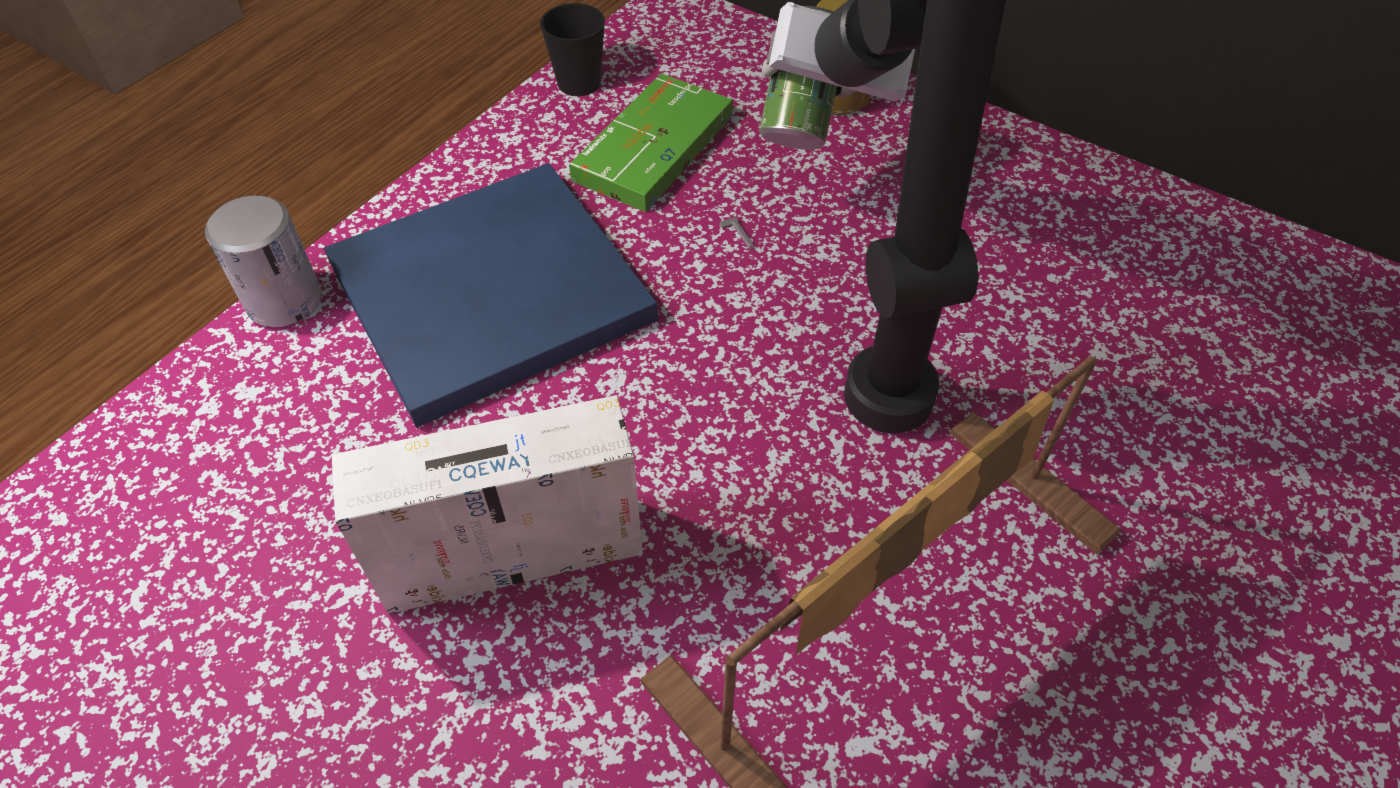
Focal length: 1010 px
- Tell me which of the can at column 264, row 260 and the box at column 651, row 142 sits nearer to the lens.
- The can.
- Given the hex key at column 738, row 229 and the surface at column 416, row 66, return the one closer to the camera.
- The hex key at column 738, row 229.
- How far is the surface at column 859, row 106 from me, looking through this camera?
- 117.7cm.
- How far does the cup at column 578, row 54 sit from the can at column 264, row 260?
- 43.9cm.
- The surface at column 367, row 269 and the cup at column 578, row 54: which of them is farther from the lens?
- The cup at column 578, row 54.
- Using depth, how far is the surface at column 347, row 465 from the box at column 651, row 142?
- 55.6cm.
